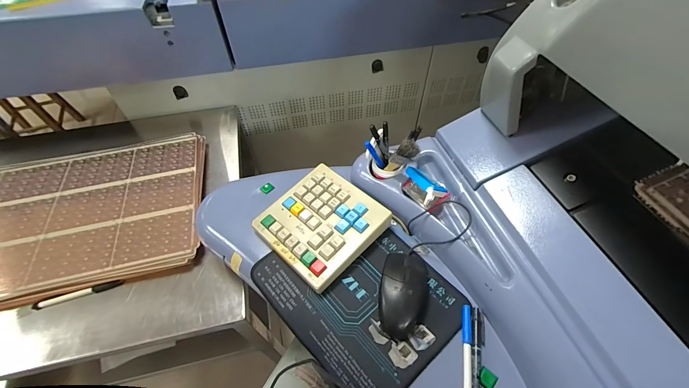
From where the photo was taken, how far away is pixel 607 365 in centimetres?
31.1

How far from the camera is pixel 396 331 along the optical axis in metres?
0.399

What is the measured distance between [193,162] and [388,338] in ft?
1.894

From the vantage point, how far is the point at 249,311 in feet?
1.858

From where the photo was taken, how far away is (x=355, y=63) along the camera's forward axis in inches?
33.98

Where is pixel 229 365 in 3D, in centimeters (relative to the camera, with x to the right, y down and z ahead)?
(-37.3, 55.6, 101.2)

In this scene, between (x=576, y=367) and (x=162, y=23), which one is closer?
(x=576, y=367)

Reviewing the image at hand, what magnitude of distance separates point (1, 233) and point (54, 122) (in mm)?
1433

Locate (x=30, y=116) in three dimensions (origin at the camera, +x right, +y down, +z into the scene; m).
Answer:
(-1.580, -0.393, 1.577)

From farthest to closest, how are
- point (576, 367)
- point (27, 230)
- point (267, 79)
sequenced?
1. point (267, 79)
2. point (27, 230)
3. point (576, 367)

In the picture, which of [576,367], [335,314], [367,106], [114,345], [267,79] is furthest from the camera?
[367,106]

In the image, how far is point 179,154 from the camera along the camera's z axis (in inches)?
29.06

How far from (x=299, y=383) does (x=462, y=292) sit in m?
0.354

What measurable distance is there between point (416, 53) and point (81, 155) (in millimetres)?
903

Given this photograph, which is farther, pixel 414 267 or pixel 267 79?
pixel 267 79

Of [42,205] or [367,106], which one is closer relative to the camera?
[42,205]

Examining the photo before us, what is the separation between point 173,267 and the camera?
581 millimetres

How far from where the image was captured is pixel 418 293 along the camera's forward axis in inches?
15.87

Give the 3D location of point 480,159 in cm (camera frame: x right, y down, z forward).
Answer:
(20.5, -5.1, 47.0)

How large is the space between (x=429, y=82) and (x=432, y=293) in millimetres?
758

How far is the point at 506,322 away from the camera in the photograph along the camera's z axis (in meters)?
0.385

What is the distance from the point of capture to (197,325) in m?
0.526

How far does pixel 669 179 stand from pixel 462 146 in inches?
9.41
